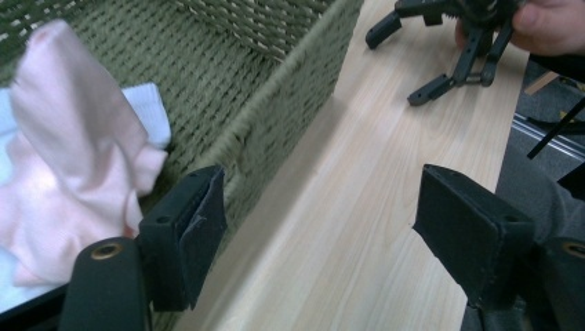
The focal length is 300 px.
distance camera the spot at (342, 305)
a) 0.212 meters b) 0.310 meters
a) 0.212 meters

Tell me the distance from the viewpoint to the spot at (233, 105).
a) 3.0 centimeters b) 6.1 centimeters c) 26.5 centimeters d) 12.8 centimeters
c) 26.5 centimeters

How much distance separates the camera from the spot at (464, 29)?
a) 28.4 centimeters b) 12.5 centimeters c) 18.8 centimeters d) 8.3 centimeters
a) 28.4 centimeters

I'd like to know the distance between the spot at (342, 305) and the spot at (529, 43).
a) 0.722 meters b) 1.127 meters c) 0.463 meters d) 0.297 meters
d) 0.297 meters

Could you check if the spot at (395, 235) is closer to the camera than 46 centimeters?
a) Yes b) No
a) Yes

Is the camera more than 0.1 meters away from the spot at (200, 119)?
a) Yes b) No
a) Yes

